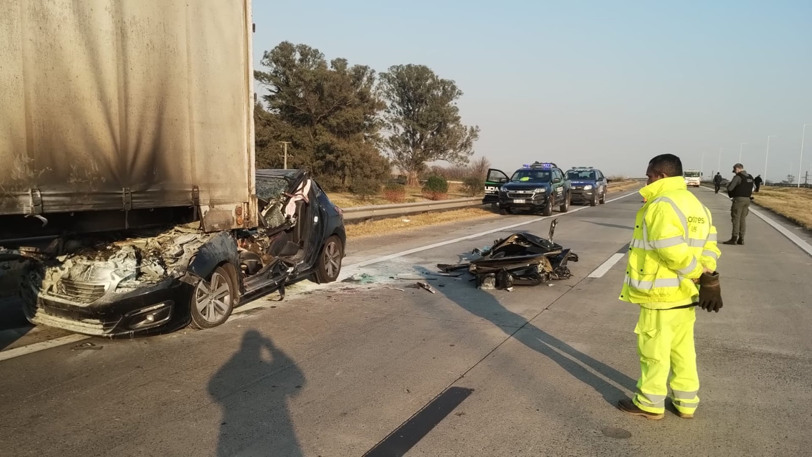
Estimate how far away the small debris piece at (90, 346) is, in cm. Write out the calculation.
Edges: (74, 346), (103, 347)
True span ≈ 27.6 cm
Span in the image = sqrt((103 - 74)^2 + (347 - 346)^2) = 29 px
Focal length ≈ 580 px
Distance from the camera = focal length * true span / span in the image = 580 * 27.6 / 29 = 552.0 cm
